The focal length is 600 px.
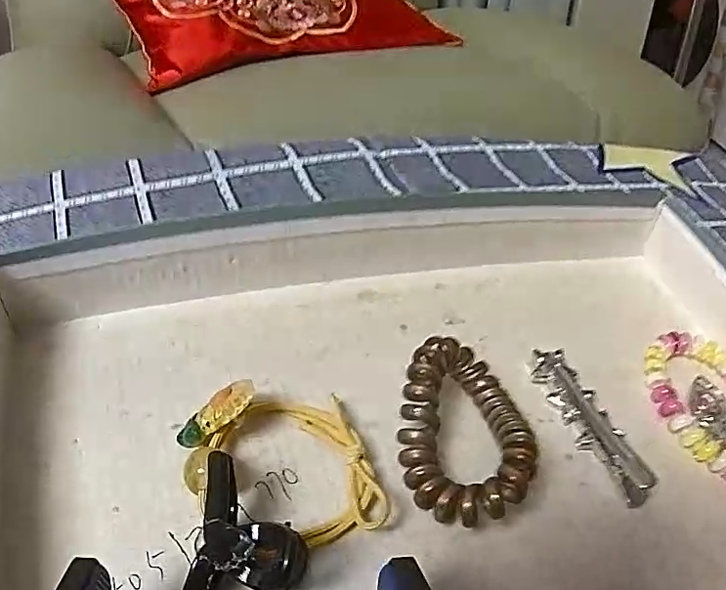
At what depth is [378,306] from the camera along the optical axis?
219 mm

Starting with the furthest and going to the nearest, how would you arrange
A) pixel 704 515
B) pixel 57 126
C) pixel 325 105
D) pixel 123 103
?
pixel 325 105
pixel 123 103
pixel 57 126
pixel 704 515

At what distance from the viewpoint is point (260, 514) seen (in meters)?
0.148

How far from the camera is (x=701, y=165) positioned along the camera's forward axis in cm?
41.0

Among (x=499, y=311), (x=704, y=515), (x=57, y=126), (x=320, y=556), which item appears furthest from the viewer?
(x=57, y=126)

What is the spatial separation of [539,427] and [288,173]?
0.578 ft

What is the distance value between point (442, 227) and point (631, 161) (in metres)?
0.230

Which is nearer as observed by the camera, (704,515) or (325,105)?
(704,515)

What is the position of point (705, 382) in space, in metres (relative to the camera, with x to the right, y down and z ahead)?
(0.140, 0.027, 0.214)

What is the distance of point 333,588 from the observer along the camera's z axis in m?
0.136

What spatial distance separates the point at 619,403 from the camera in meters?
0.200

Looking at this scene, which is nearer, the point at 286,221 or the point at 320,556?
the point at 320,556

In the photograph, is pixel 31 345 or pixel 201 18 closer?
pixel 31 345

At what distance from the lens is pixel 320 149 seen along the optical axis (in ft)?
1.032

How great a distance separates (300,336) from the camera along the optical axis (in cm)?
20.2

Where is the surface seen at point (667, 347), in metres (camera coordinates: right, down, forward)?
(0.124, 0.015, 0.222)

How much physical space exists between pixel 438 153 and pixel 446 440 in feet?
0.654

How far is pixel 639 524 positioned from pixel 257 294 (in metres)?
0.151

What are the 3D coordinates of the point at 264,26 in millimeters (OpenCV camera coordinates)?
(-104, -331, 680)

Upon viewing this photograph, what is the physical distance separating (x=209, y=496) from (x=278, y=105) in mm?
528

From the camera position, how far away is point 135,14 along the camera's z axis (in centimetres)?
70.8

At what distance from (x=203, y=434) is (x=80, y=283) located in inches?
3.01

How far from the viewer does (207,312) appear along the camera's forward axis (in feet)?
0.674
